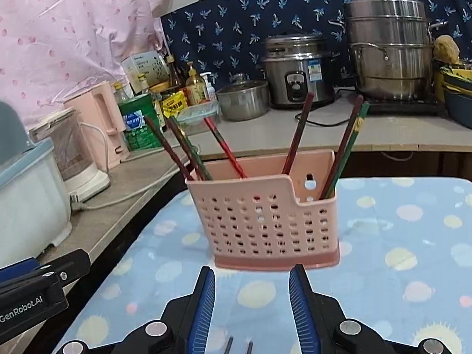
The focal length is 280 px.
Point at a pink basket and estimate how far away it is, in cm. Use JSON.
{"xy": [268, 221], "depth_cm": 34.6}
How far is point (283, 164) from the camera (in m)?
0.37
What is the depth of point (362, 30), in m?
0.65
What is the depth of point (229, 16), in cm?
101.4
